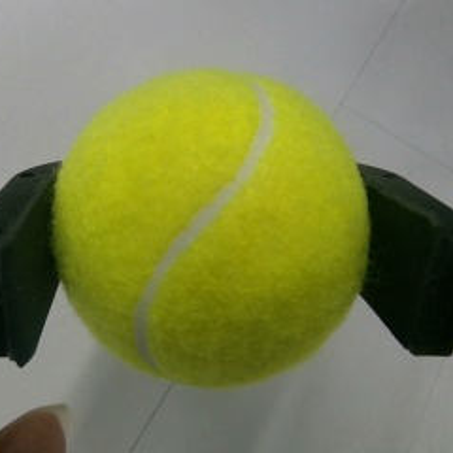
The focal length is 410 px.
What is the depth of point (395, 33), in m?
0.233
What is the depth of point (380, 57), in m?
0.225
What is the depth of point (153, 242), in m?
0.076
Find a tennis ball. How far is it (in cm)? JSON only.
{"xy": [212, 227], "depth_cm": 7.3}
